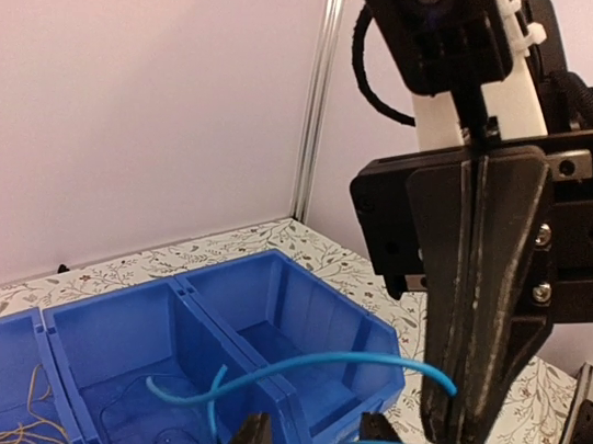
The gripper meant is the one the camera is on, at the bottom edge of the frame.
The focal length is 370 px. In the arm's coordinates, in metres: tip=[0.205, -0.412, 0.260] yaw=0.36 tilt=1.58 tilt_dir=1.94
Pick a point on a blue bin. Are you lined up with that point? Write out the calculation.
Blue bin: at (7, 348)
Spot straight below the gripper: below the image
Gap right in the image: about -0.269 m
Gap up in the image: about 0.132 m
Image right, in the arm's axes = (cos(yaw), sin(yaw)) = (cos(0.36), sin(0.36)) = (0.936, 0.352)
Image up, in the arm's axes = (-sin(yaw), cos(yaw)) = (-0.352, 0.936)
Move = gap right * image right + gap up * image up = -0.269 * (0.936, 0.352) + 0.132 * (-0.352, 0.936) = (-0.298, 0.029) m
Goal = tip + move = (0.205, -0.412) + (-0.298, 0.029) = (-0.093, -0.383) m
Length of the move = sqrt((-0.298)^2 + 0.029^2) = 0.299 m
Lined up (within 0.02 m)? 0.299 >= 0.02, so no
